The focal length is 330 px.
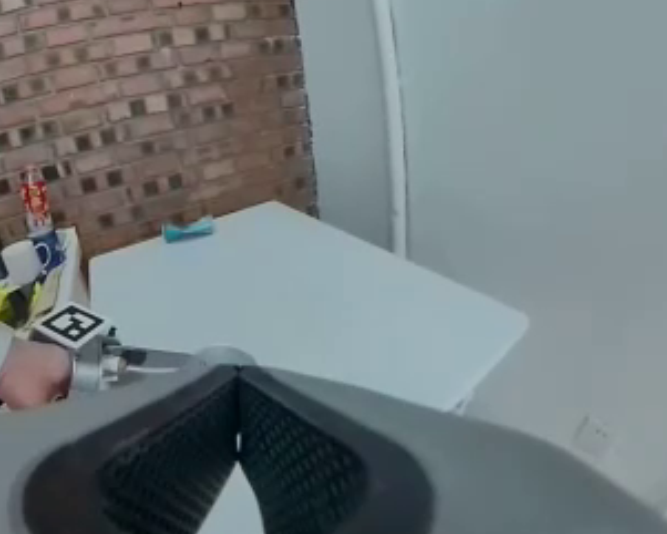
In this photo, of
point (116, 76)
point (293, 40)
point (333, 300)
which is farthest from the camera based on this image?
point (293, 40)

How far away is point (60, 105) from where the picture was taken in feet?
2.022

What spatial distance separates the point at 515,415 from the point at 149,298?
0.941m

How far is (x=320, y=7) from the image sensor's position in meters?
0.828

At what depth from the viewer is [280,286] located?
65.1 centimetres

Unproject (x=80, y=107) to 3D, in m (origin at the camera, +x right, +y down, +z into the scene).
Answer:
(-0.658, -0.408, 0.652)

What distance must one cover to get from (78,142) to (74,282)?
0.400 metres

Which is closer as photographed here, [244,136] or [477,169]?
[477,169]

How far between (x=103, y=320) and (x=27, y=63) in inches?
31.22

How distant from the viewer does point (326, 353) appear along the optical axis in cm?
50.9

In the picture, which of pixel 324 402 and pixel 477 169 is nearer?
pixel 324 402

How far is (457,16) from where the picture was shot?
1.892 feet

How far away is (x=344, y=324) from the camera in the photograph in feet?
1.842

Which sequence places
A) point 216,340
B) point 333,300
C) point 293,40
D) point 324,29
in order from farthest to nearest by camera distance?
point 293,40 → point 324,29 → point 333,300 → point 216,340

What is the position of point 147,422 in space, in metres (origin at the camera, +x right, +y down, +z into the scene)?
(-0.042, 0.039, 0.072)

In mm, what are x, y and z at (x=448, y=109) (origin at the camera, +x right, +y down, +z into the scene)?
(270, -335, 706)

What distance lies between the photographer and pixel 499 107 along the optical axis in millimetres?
615

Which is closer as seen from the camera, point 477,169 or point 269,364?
point 269,364

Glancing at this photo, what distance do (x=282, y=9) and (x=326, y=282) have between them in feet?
2.916

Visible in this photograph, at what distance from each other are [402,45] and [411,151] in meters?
0.264

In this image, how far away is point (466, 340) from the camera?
1.695 feet

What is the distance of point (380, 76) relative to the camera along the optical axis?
0.797 m

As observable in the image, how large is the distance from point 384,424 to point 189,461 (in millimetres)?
51
